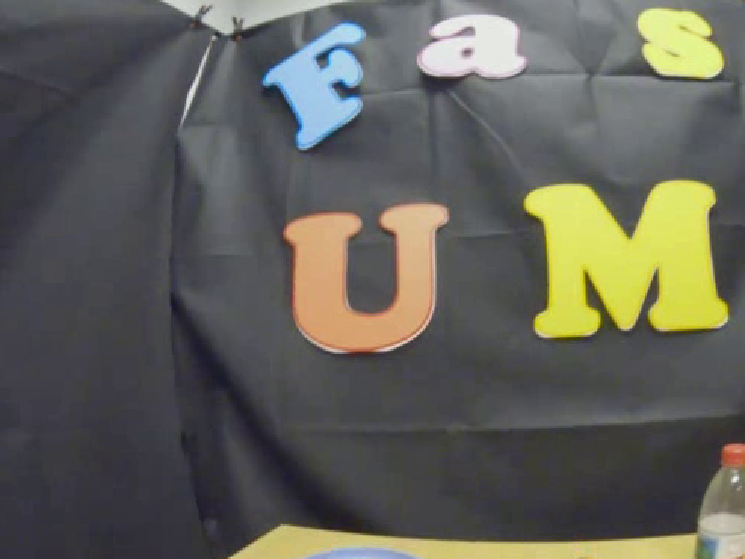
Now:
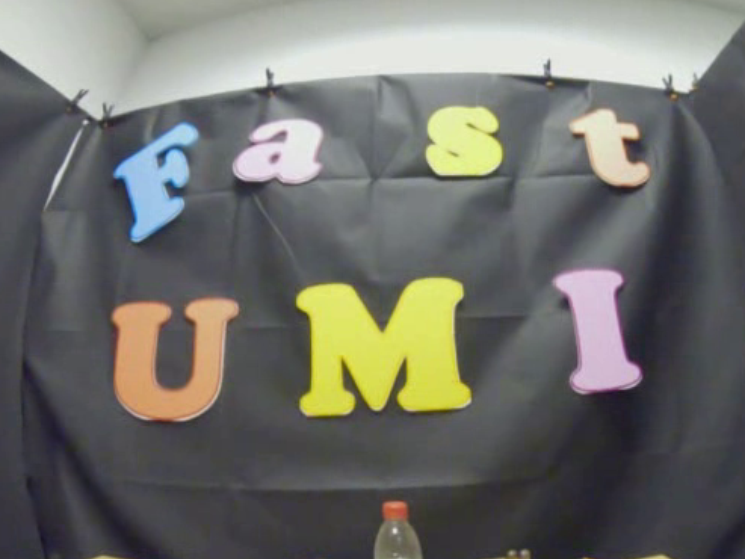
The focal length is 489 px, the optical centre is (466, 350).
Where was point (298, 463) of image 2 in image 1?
[530, 396]
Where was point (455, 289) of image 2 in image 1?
[706, 193]
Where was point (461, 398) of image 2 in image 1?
[719, 315]
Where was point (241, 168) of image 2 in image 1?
[427, 63]
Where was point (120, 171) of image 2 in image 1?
[270, 78]
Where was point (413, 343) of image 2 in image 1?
[665, 252]
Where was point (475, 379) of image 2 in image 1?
[731, 295]
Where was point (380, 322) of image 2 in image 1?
[626, 227]
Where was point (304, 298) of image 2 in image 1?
[533, 200]
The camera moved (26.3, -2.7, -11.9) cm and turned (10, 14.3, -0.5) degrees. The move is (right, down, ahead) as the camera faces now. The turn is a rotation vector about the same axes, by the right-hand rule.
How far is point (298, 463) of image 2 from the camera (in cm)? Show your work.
Same point in image 1: (530, 396)
Lens distortion: too large to triangulate
Depth by eye: about 92.9 cm
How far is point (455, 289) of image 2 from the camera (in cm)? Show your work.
Same point in image 1: (706, 193)
Lens distortion: too large to triangulate
Depth by eye: about 106.3 cm
